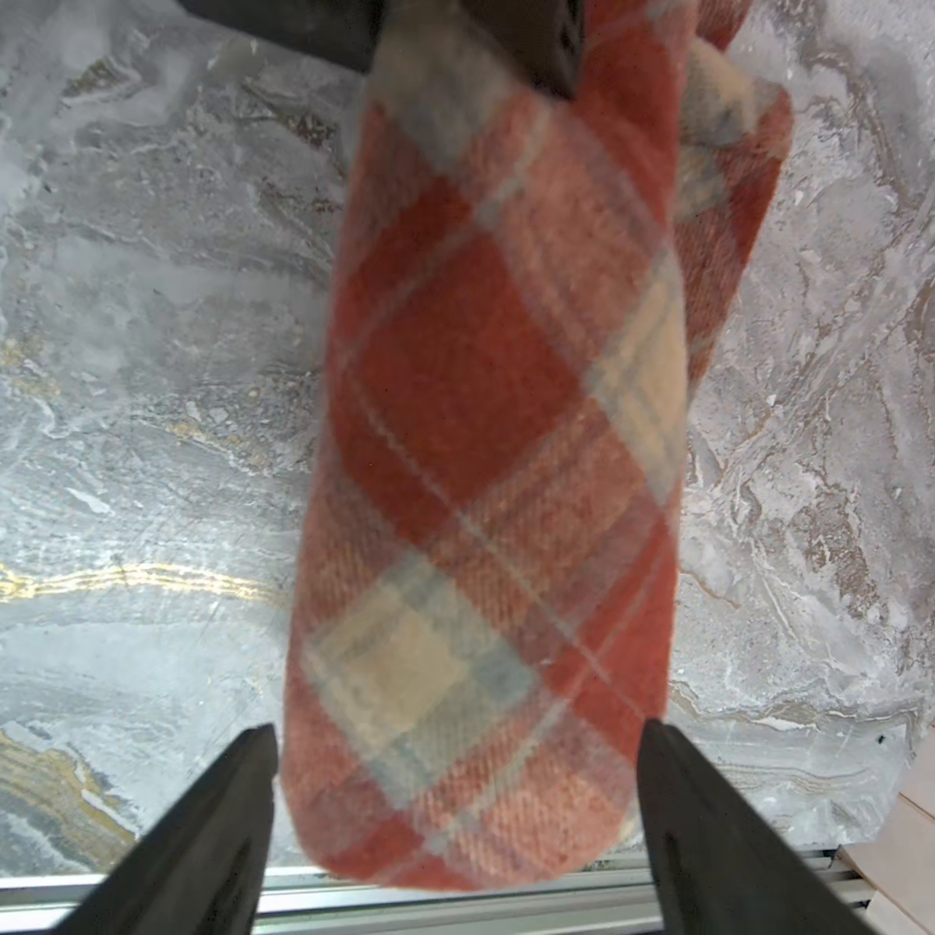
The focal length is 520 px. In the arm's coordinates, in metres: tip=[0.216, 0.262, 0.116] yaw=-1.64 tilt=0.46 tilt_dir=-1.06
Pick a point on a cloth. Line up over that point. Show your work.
Cloth: at (511, 621)
Spot straight below the gripper: (427, 674)
Gap right in the picture: about 0.019 m
Gap up in the picture: about 0.011 m
Picture right, in the arm's axes = (cos(yaw), sin(yaw)) = (cos(-1.64), sin(-1.64)) = (-0.069, -0.998)
Picture up, in the arm's axes = (-sin(yaw), cos(yaw)) = (0.998, -0.069)
Move = gap right * picture right + gap up * picture up = 0.019 * (-0.069, -0.998) + 0.011 * (0.998, -0.069) = (0.010, -0.020) m
Target = tip + move = (0.216, 0.262) + (0.010, -0.020) = (0.226, 0.242) m
Distance to move = sqrt(0.010^2 + (-0.020)^2) = 0.022 m
Lined up before the move (within 0.02 m)? 0.022 >= 0.02, so no
